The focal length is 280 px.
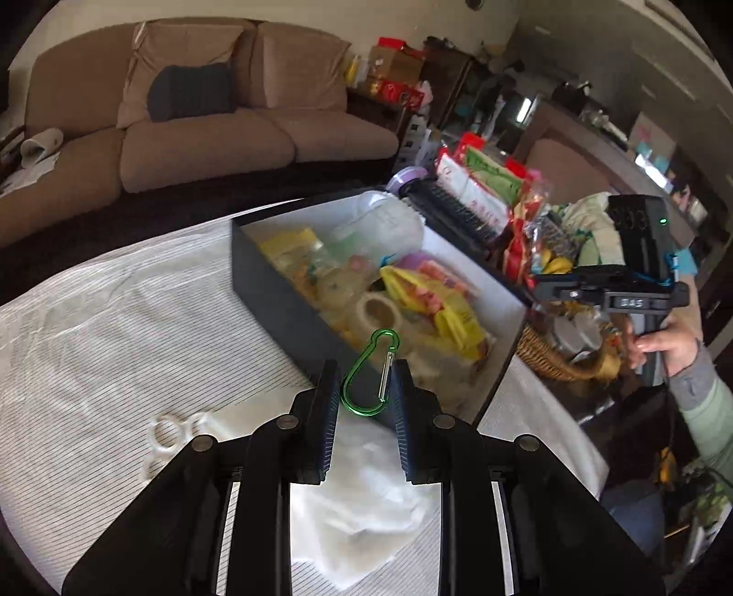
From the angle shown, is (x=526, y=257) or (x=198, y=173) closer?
(x=526, y=257)

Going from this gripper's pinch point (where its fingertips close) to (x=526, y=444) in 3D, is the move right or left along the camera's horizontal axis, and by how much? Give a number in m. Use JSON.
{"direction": "right", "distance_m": 0.051}

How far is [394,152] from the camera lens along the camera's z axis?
51.55 inches

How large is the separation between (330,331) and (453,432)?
176 millimetres

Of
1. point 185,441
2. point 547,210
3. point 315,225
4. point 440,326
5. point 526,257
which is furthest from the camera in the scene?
point 547,210

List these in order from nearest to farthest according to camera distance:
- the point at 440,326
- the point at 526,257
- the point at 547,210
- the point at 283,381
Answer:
the point at 283,381 → the point at 440,326 → the point at 526,257 → the point at 547,210

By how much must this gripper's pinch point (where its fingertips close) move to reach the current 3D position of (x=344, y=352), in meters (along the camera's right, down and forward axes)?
(-0.017, 0.014, 0.109)

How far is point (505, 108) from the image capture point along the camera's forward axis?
2.31 m

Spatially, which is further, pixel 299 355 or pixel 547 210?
pixel 547 210

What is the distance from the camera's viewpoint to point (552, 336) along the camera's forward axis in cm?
40.7

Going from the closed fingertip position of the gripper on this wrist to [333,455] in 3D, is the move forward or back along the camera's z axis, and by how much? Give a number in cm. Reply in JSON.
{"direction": "forward", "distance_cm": 8.7}

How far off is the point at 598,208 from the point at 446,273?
1374mm

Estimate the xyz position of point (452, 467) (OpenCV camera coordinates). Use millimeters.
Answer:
(23, 45, 62)

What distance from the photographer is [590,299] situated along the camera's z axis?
184 millimetres

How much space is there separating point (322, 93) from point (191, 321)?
1.44 metres

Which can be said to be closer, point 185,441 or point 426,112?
point 185,441

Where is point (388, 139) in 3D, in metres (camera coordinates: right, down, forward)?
(0.121, -0.777, 1.249)

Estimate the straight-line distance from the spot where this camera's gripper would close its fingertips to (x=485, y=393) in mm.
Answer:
185

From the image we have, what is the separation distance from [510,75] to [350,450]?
347.9cm

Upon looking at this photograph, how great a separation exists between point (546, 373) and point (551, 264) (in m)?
0.27

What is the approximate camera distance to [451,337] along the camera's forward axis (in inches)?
13.22

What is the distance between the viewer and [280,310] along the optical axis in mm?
291

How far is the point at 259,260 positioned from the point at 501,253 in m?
0.46

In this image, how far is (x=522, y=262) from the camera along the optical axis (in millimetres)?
475

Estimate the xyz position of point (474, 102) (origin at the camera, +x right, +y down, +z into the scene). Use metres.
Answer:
(1.080, -1.888, 2.137)

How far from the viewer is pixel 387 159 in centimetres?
133.9

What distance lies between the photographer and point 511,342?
1.026 feet
